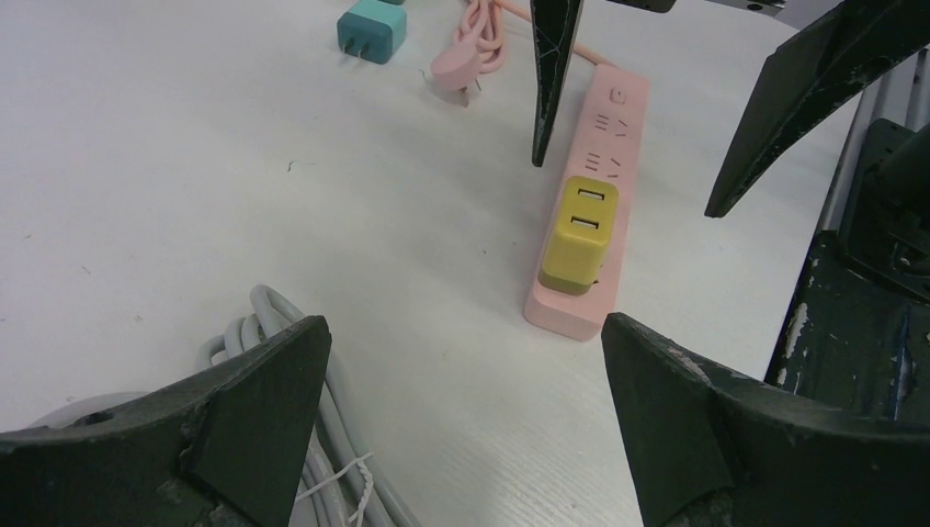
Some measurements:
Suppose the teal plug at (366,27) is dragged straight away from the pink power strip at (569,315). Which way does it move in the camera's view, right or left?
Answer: left
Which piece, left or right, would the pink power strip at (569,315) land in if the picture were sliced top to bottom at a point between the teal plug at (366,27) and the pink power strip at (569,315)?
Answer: right
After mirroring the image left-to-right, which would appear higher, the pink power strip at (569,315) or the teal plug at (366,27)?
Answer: the teal plug
